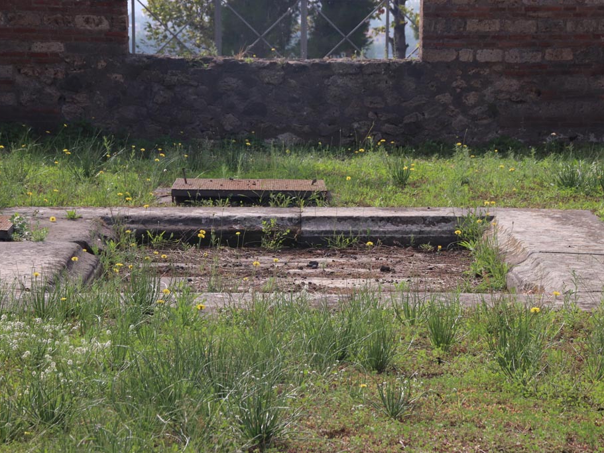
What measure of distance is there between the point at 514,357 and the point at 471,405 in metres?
0.31

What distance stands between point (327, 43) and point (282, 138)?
15.4 m

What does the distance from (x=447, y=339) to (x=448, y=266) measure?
1.93 meters

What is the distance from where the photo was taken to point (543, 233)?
16.0 ft

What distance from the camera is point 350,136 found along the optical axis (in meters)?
8.91

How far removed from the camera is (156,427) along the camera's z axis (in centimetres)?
228

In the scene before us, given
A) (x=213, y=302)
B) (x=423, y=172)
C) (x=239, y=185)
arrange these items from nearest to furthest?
(x=213, y=302) → (x=239, y=185) → (x=423, y=172)

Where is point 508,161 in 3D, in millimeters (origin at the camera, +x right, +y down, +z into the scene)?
(2112, -663, 7611)

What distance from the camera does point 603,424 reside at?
2.48 metres

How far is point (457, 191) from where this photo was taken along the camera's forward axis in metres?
6.28

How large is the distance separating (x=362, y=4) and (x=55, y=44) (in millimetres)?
15723

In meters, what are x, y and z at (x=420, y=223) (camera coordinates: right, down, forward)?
(0.87, -0.02, 5.47)

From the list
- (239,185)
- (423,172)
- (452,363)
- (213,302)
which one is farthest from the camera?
(423,172)

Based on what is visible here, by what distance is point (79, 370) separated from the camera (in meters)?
2.56

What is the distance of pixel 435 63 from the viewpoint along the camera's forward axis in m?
8.67

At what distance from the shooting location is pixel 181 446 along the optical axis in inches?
88.7

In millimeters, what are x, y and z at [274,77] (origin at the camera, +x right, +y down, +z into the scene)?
(-328, -1758, 8808)

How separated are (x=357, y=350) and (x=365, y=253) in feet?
7.68

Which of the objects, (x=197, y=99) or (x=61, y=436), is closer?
(x=61, y=436)

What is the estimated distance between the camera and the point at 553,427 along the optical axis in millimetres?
2448

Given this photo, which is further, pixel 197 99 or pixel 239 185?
pixel 197 99

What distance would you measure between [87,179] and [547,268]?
408cm

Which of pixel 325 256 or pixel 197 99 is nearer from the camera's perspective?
pixel 325 256
